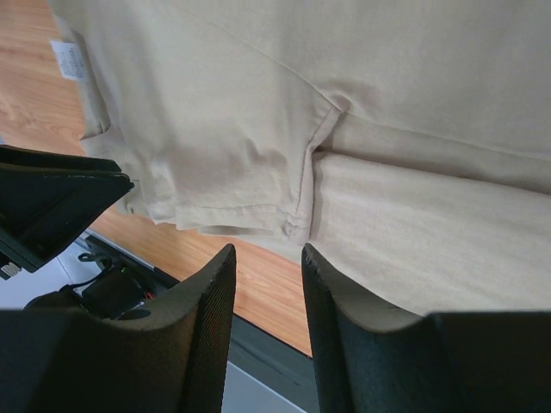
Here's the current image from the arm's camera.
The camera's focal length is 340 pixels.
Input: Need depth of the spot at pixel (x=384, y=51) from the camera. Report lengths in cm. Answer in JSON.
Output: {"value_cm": 14.0}
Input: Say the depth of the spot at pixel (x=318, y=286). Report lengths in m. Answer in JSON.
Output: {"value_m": 0.096}
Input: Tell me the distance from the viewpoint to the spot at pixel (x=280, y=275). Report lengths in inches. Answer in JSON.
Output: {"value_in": 11.3}
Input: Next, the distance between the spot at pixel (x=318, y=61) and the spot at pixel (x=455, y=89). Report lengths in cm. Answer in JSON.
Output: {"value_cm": 6.1}
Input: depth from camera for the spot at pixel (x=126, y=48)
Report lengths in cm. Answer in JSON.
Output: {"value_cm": 22.3}
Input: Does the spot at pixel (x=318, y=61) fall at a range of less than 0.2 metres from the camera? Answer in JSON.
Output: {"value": true}
